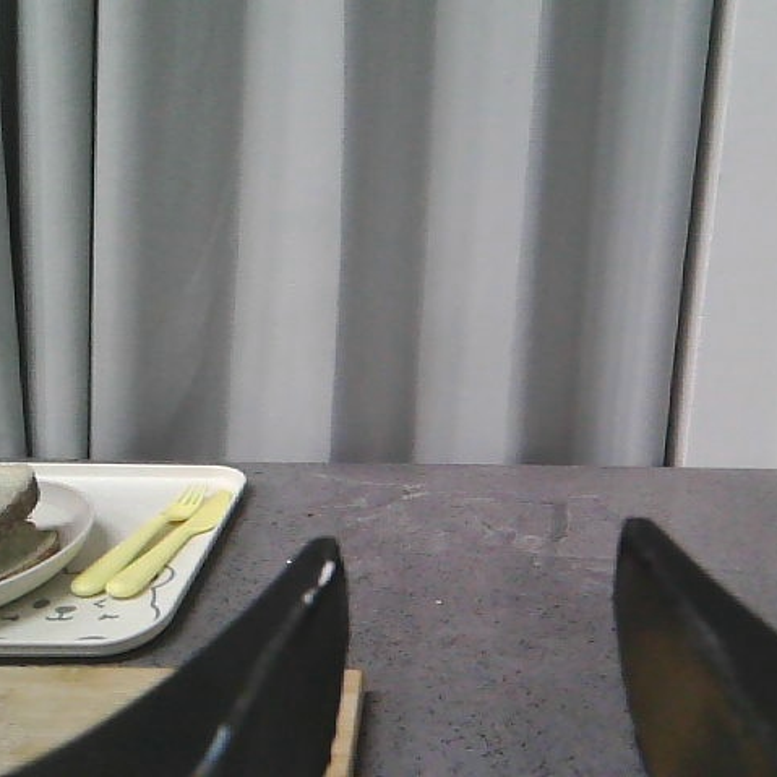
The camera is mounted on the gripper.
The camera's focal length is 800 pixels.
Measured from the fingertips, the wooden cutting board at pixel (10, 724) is 36 centimeters away.
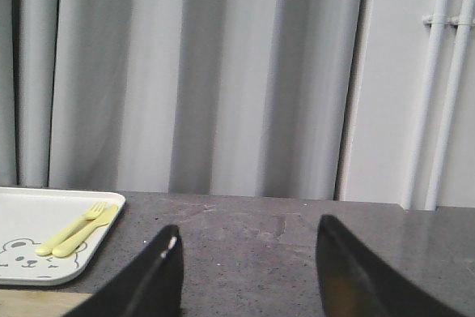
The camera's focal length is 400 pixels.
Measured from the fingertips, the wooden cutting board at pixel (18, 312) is 37 centimeters away.
